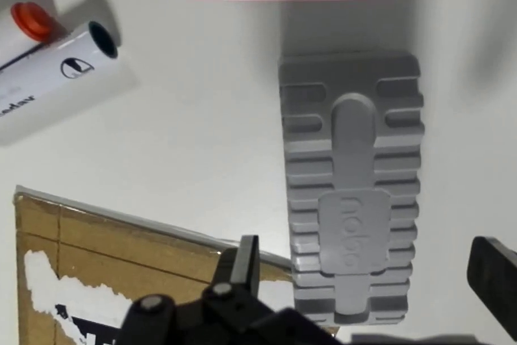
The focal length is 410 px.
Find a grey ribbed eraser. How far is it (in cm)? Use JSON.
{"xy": [353, 129], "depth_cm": 15.4}
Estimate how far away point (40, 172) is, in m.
0.221
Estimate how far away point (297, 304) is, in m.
0.185
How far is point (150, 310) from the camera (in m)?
0.103
